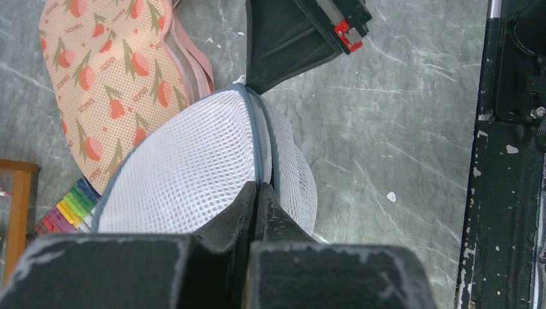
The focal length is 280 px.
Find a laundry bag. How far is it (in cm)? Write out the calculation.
Position in the image: (129, 69)
Endpoints: (58, 106), (182, 27)
Size in pixels = sqrt((182 - 58)**2 + (106 - 27)**2) = 147 px
True size ~ 17.9 cm
Depth = focal length * true size / size in pixels = 280 * 17.9 / 147 = 34.1 cm
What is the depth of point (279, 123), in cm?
19.7
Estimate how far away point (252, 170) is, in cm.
15.3
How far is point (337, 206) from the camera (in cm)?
29.9
